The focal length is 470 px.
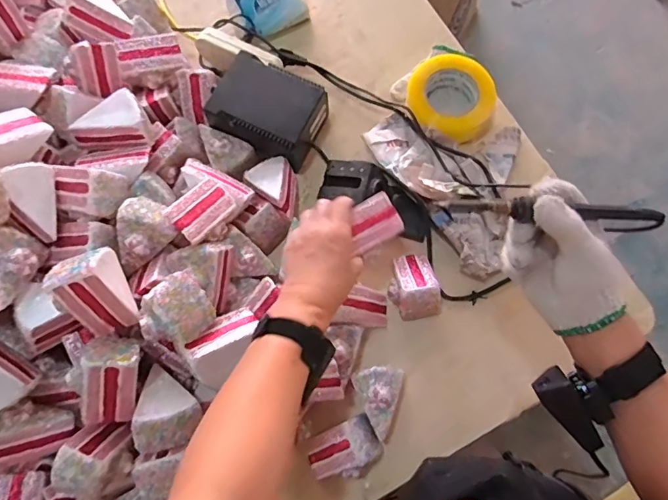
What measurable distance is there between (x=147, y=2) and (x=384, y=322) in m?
0.629

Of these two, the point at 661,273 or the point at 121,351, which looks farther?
the point at 661,273

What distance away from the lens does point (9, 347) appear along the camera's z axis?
53.9 cm

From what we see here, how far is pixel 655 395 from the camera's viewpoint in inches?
14.48

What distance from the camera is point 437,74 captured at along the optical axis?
725 mm

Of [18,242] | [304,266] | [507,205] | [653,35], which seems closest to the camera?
[507,205]

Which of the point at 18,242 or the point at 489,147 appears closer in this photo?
the point at 18,242

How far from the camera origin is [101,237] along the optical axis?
55.3cm

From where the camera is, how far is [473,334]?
63.8 centimetres

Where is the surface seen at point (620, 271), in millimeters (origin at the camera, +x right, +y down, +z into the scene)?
(410, 31, 650)

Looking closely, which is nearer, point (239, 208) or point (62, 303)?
point (62, 303)

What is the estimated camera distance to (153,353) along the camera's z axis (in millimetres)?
577

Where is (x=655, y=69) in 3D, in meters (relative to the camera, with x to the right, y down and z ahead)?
(1.104, -0.621, 1.546)

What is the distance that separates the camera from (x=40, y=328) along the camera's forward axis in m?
0.512

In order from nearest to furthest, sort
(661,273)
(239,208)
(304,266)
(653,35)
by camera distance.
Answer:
(304,266)
(239,208)
(661,273)
(653,35)

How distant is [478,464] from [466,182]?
372mm

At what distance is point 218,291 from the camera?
560 mm

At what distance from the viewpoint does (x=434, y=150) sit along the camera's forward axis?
0.682 metres

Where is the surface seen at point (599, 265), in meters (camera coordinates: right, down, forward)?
(0.220, 0.013, 0.377)

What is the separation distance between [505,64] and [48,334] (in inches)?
61.66

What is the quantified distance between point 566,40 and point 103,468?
1834mm

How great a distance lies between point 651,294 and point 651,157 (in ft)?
1.452

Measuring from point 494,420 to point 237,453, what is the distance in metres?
0.407
